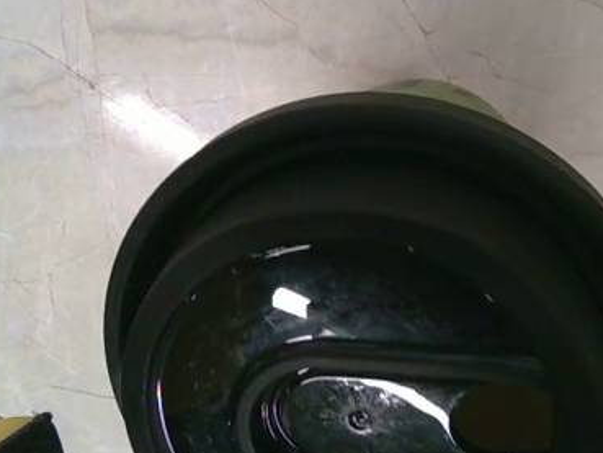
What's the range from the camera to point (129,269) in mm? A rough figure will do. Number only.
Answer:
100
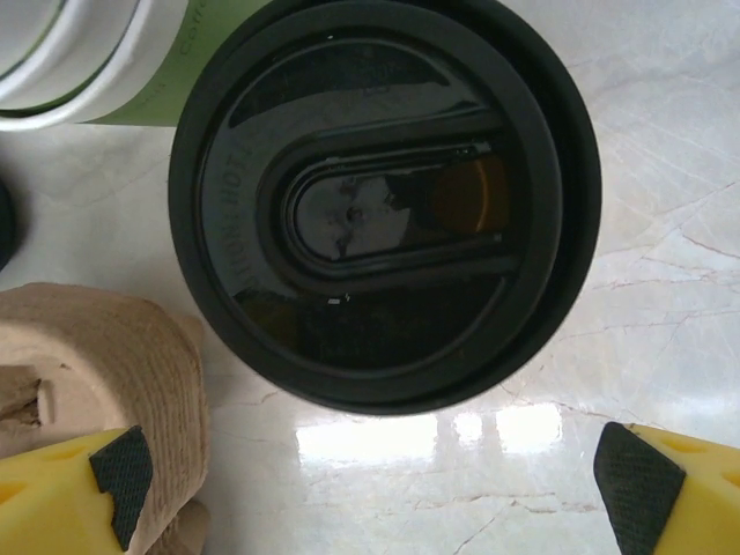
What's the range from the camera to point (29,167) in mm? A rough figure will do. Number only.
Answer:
229
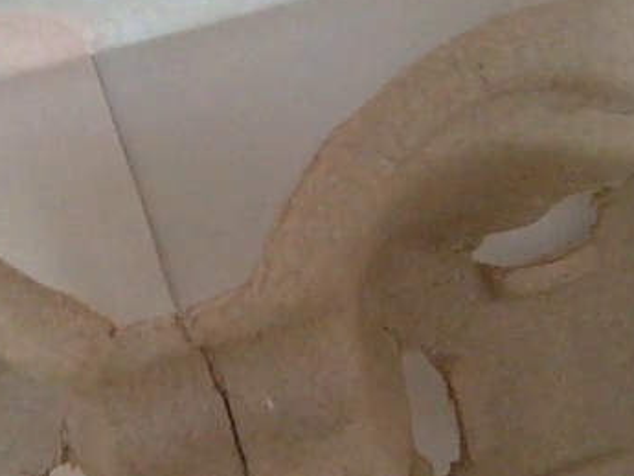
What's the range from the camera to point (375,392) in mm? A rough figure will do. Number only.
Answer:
76
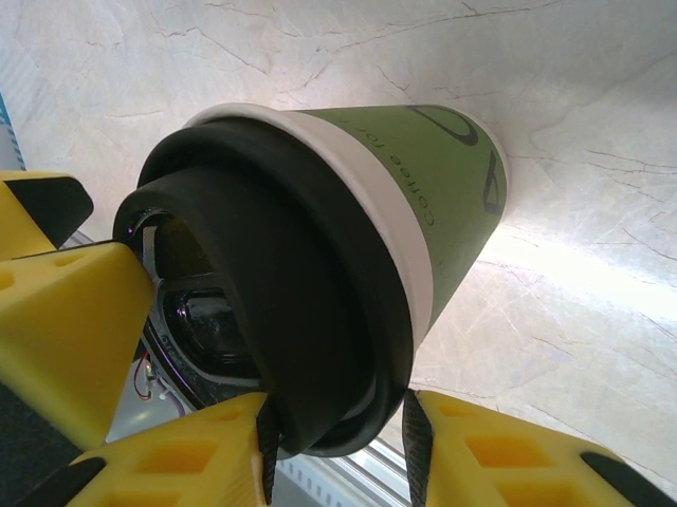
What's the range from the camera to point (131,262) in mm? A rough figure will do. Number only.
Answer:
95
